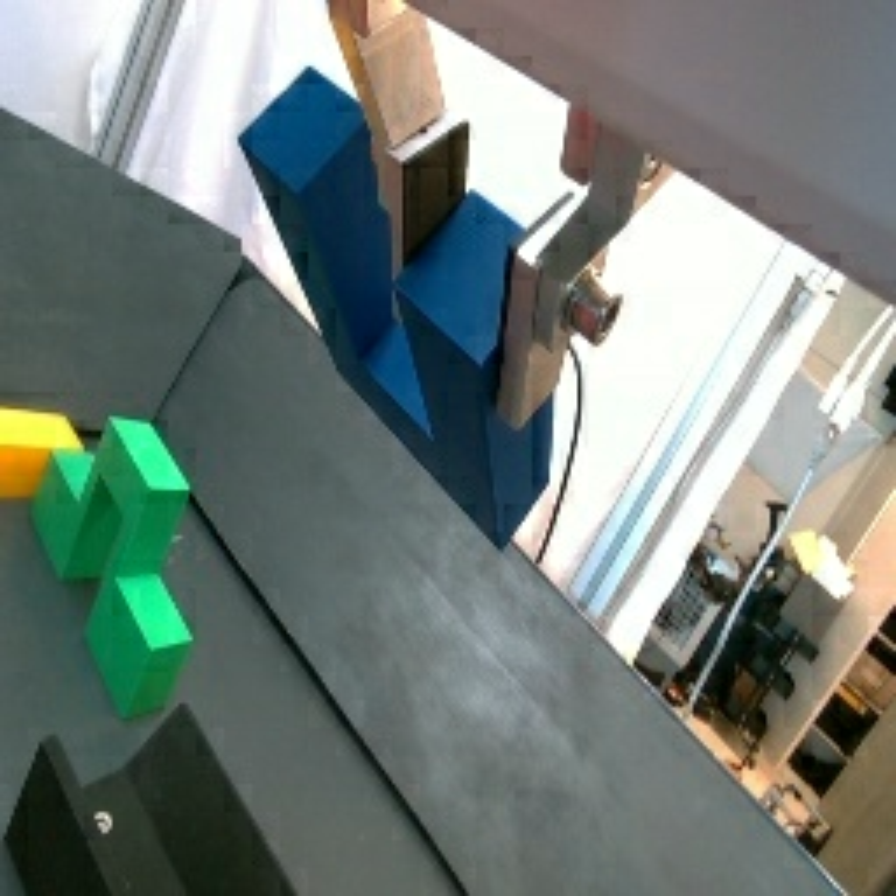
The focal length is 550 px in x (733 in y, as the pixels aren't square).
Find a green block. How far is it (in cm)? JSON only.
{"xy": [138, 638], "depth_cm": 33.6}
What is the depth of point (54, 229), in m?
0.49
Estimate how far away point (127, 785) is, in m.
0.31
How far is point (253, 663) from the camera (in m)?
0.45
